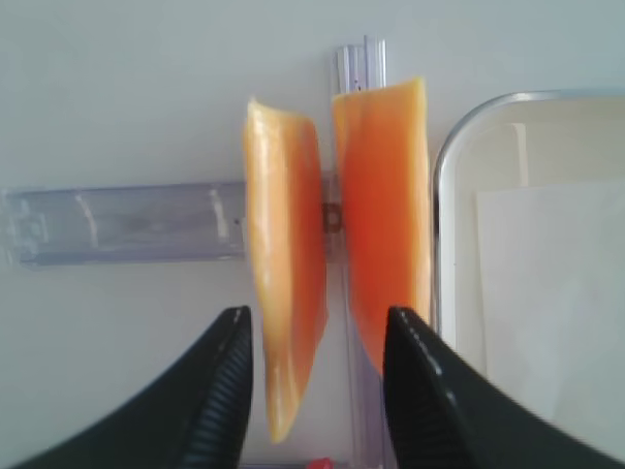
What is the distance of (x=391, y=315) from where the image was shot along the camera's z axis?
11.2cm

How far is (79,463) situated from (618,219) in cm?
20.8

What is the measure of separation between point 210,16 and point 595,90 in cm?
15.3

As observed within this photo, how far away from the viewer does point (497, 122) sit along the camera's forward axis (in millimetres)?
199

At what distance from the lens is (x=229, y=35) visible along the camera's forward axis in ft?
0.670

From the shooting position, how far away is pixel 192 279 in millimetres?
235

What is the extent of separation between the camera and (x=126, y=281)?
0.241 m

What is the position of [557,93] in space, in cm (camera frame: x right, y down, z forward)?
(9.3, -5.4, 19.1)

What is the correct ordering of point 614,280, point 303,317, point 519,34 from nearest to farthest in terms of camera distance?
1. point 303,317
2. point 519,34
3. point 614,280

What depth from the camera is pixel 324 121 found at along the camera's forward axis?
0.678 feet

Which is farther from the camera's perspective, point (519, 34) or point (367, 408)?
point (367, 408)

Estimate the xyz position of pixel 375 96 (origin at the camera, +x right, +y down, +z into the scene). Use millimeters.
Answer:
(17, -38, 137)

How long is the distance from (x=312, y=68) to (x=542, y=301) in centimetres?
13.6

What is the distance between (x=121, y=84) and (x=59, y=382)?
15.2 centimetres

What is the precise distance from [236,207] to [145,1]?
93mm

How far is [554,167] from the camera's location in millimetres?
201

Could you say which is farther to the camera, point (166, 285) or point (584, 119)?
point (166, 285)

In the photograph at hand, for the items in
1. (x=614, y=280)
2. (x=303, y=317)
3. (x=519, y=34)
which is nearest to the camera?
(x=303, y=317)

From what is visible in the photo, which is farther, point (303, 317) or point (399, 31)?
point (399, 31)

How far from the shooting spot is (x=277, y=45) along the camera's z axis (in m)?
0.202

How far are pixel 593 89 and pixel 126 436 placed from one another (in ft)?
0.641

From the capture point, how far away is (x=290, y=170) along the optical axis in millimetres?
136

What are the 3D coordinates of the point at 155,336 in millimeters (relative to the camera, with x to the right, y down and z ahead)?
(-75, 48, 246)
